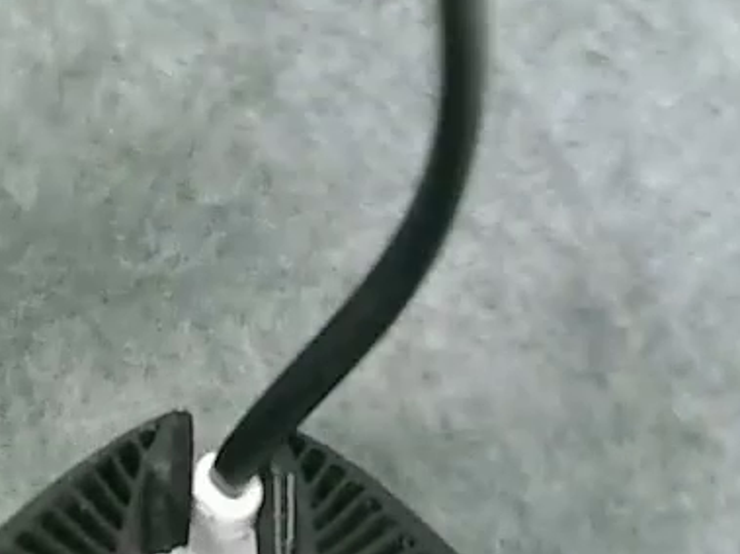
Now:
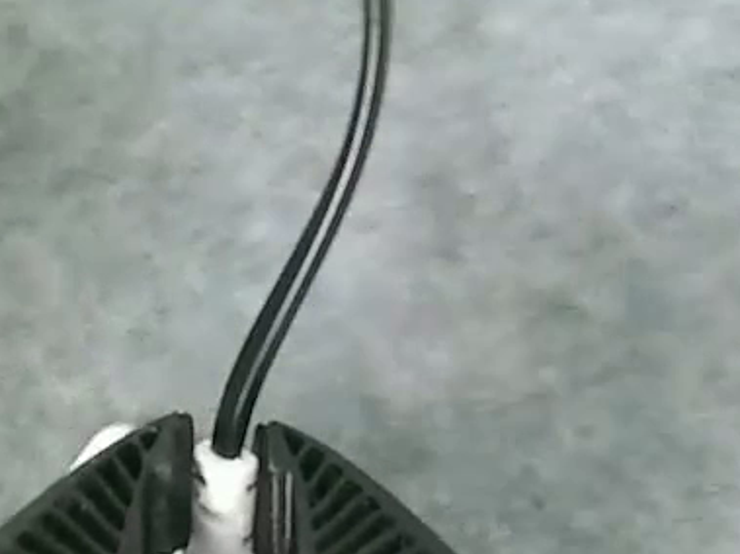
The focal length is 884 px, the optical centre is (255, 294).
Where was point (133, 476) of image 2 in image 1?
on the gripper
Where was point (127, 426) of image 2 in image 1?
hidden
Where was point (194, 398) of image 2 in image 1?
hidden
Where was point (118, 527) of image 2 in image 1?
on the gripper
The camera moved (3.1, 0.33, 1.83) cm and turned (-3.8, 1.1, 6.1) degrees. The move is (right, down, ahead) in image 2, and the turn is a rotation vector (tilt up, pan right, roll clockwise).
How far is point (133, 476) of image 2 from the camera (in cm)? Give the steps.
Match in image 1: it moves with the camera, so can't triangulate
Depth by eye ≈ 11.5 cm
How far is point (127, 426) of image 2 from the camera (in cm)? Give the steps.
Match in image 1: hidden, so can't triangulate
Depth by eye ≈ 17.2 cm
